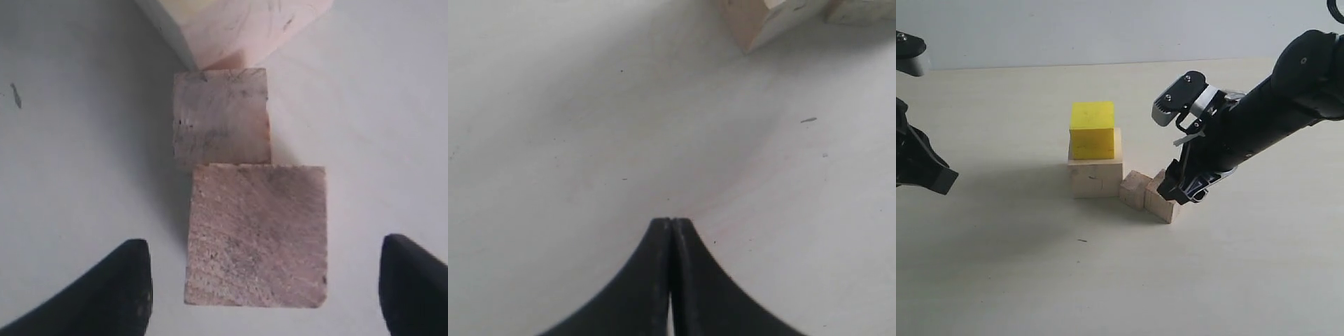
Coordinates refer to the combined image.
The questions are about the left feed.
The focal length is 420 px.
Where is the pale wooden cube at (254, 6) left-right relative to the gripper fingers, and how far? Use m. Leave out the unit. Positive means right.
-0.003
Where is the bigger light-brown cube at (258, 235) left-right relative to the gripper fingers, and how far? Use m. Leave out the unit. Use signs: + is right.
-0.002
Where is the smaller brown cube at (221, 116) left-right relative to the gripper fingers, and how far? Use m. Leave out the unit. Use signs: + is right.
-0.016
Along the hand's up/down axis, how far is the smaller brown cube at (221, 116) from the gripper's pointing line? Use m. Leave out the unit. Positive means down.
-0.029
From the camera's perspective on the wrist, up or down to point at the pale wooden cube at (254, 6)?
up
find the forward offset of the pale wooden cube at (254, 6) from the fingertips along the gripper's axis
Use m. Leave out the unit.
0.063
